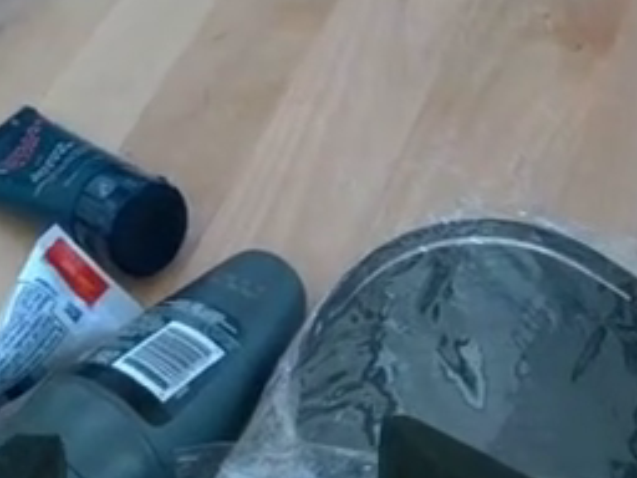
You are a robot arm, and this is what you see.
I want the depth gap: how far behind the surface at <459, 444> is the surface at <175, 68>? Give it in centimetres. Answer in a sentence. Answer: The front-to-back separation from the surface at <459, 444> back to the surface at <175, 68> is 20.3 cm.
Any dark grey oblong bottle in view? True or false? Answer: True.
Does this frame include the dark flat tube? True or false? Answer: True.
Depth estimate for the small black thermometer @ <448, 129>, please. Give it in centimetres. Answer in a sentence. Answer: This photo doesn't show any small black thermometer.
